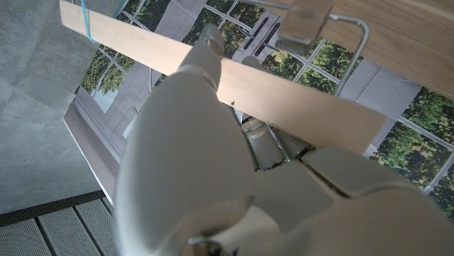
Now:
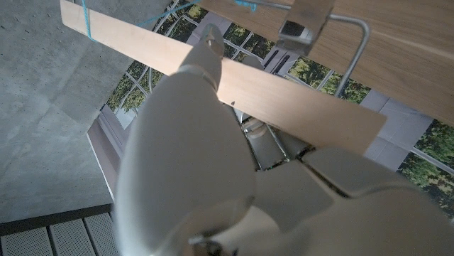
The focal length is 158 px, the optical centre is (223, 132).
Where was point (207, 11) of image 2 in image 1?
out of view
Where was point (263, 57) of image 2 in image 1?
[252, 26]
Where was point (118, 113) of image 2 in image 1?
[96, 95]
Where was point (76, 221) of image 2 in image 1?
[67, 210]
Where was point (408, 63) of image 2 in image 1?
[405, 26]
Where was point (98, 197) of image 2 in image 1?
[88, 184]
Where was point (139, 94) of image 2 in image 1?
[117, 73]
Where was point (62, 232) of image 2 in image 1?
[52, 222]
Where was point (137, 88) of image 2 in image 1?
[115, 66]
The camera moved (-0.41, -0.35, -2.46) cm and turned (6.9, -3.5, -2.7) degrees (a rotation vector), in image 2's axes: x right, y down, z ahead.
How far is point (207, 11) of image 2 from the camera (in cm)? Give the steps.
In image 1: out of view, so can't triangulate
Estimated depth ≈ 75.9 cm
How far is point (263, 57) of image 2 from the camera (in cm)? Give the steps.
In image 1: (252, 26)
Lens distortion: small, but non-square pixels can throw off triangulation
Estimated depth ≈ 60.2 cm
